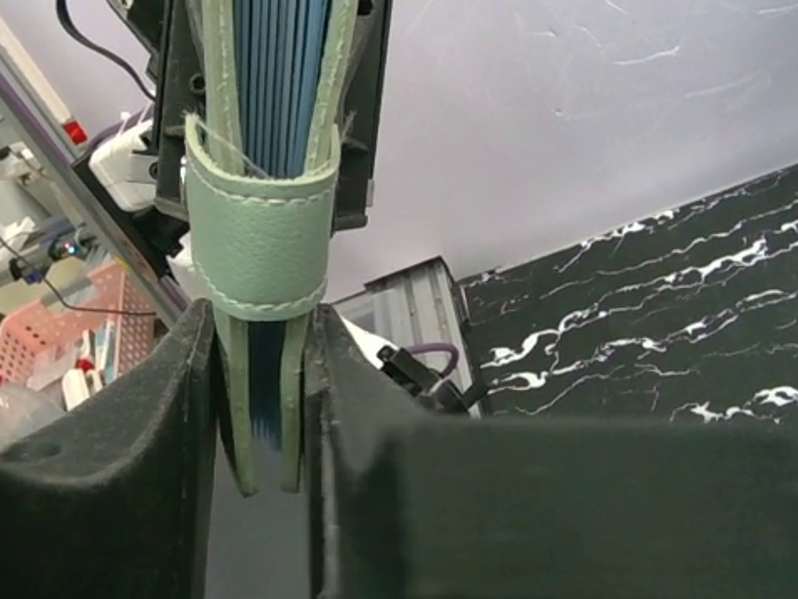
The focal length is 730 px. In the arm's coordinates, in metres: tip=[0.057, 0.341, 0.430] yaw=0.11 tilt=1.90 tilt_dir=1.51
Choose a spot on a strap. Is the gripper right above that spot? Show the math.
Strap: at (256, 251)
Spot straight below the gripper: below the picture
Gap right in the picture ≈ 0.013 m
Gap up in the picture ≈ -0.025 m (measured in the arm's xy plane; from this camera angle, the point appears above the landing spot)
Picture right, in the arm's axes = (cos(yaw), sin(yaw)) = (cos(0.11), sin(0.11)) = (0.994, 0.110)
Picture up, in the arm's axes = (-sin(yaw), cos(yaw)) = (-0.110, 0.994)
Move = gap right × picture right + gap up × picture up = 0.013 × (0.994, 0.110) + (-0.025) × (-0.110, 0.994) = (0.016, -0.023) m
New position = tip + move = (0.057, 0.341) + (0.016, -0.023) = (0.073, 0.318) m
Distance to move = √(0.016² + (-0.023)²) = 0.028 m
Lined up (within 0.02 m)? 0.028 ≥ 0.02, so no
